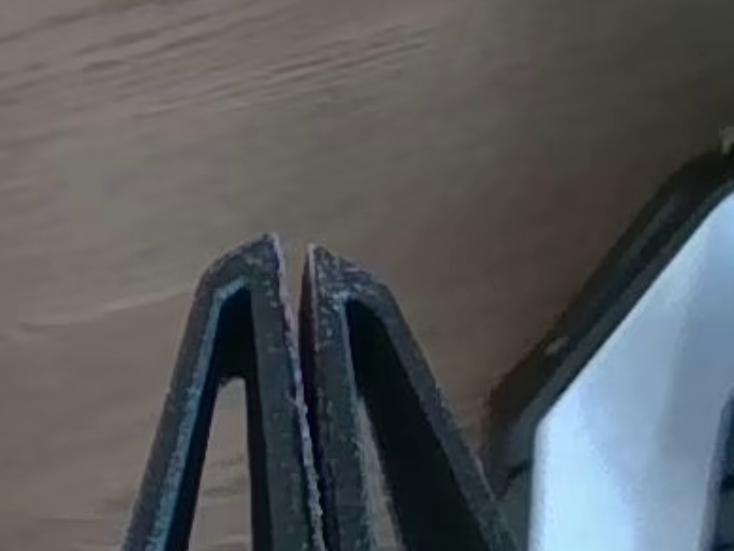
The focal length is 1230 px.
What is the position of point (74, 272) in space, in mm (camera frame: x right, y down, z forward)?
(-224, -3, 917)

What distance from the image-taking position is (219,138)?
893 millimetres

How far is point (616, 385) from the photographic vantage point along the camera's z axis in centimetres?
66.4

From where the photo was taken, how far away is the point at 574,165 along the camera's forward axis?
90.0 centimetres

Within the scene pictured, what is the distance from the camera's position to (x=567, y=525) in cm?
68.2

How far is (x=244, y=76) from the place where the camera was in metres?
0.882

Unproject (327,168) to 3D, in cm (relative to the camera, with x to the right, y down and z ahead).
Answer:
(-3.2, -7.7, 89.9)

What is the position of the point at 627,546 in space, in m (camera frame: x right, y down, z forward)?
(0.138, 0.147, 0.685)

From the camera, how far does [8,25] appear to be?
2.867ft

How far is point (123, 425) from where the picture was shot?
94.8 cm

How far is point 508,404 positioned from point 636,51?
297 millimetres

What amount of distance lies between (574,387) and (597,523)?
3.06 inches

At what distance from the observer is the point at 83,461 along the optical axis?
957 mm

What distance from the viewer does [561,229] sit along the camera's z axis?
911 mm
